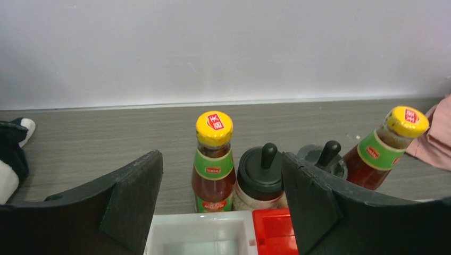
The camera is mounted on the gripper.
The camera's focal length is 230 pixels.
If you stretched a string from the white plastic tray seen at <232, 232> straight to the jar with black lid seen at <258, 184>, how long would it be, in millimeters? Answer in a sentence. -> The Euclidean distance from the white plastic tray seen at <232, 232> to the jar with black lid seen at <258, 184> measures 77 mm.
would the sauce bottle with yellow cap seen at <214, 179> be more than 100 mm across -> No.
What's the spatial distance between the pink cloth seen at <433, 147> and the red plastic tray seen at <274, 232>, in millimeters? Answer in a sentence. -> The distance of the pink cloth seen at <433, 147> from the red plastic tray seen at <274, 232> is about 346 mm.
